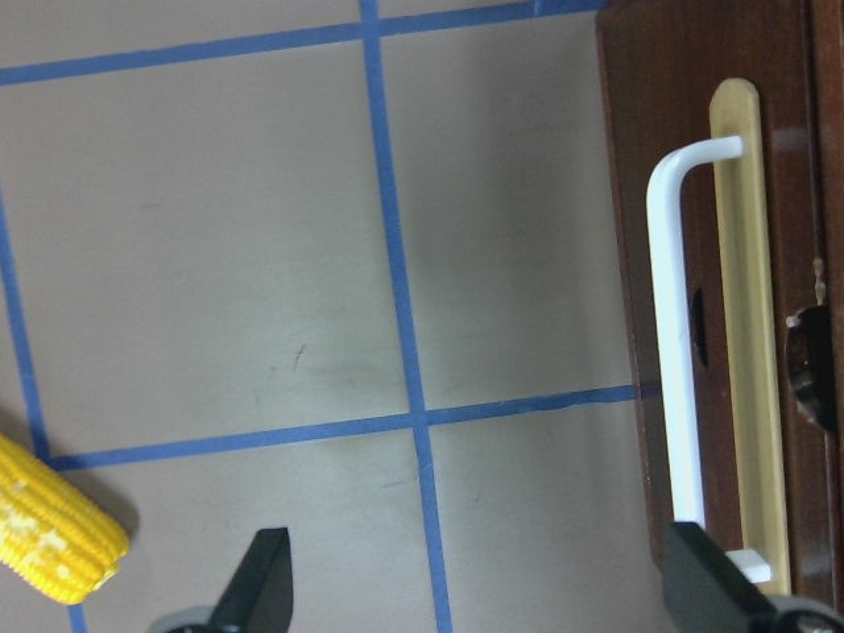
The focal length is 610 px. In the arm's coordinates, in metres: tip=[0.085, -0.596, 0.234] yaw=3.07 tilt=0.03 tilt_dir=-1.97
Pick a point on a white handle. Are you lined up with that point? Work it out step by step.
White handle: pixel (666, 178)
Going straight down, the gripper lands at: (444, 379)
Offset right in the image ≈ 0.075 m
Offset up in the image ≈ 0.101 m
Image right, in the arm's axes = (cos(yaw), sin(yaw)) = (cos(3.07), sin(3.07)) = (-0.997, 0.072)
Image up, in the arm's axes = (-sin(yaw), cos(yaw)) = (-0.072, -0.997)
Move = offset right · image right + offset up · image up = 0.075 · (-0.997, 0.072) + 0.101 · (-0.072, -0.997) = (-0.082, -0.095) m
Target = tip + move = (0.085, -0.596) + (-0.082, -0.095) = (0.003, -0.691) m
Distance to move = √((-0.082)² + (-0.095)²) = 0.125 m
Lined up (within 0.02 m)? 0.125 ≥ 0.02, so no
